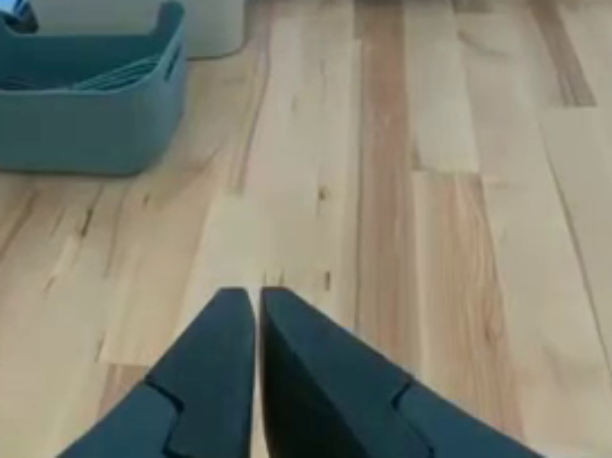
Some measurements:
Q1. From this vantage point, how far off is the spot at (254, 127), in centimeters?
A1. Its depth is about 56.4 cm.

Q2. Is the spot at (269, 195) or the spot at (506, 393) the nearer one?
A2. Pretty sure it's the spot at (506, 393).

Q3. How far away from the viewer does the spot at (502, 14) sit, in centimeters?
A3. Depth: 68.2 cm.

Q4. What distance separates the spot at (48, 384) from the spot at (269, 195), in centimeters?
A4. It comes to 19.5 cm.

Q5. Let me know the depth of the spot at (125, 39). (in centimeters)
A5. Looks like 57.7 cm.

